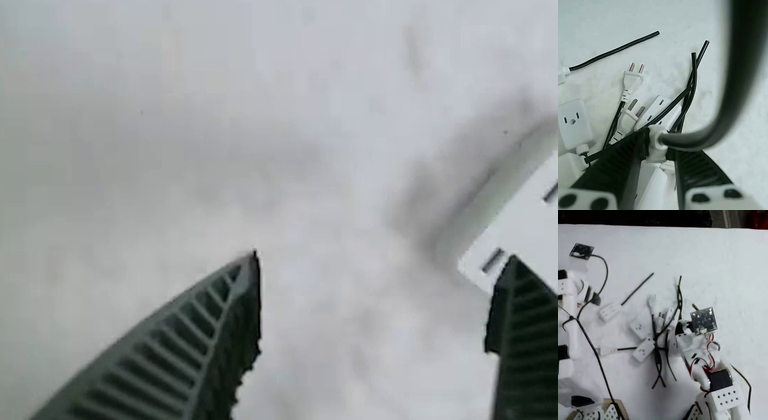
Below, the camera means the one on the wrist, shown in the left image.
**Question:** Is it pixel <34, 326> or the white socket block at <545, 200> that's farther from the camera?
**Answer:** pixel <34, 326>

**Question:** Camera-to-pixel <366, 45> range, in centimetres? Round it. Digits only.
**Answer:** 15

**Question:** Give me the range from the camera to pixel <468, 106>. Report lengths in centimetres. Round it. Digits only.
**Answer:** 15

